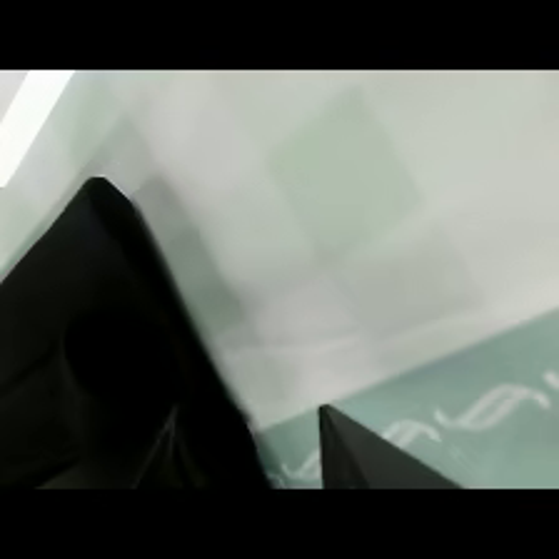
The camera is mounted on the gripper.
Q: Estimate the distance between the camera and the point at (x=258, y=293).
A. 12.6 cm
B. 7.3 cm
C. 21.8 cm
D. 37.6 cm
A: C
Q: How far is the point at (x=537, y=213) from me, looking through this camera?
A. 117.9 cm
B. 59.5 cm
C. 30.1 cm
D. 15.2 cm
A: D
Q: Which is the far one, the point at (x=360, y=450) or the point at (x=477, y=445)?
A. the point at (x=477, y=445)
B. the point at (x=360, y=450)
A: A
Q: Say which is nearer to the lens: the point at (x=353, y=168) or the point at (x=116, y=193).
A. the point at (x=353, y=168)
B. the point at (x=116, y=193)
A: A
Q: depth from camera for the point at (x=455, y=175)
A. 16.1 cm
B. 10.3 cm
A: A
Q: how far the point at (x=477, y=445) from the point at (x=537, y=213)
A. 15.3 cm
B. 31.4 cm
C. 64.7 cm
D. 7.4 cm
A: D
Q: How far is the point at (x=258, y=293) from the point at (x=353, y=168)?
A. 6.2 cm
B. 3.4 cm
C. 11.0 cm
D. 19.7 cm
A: A
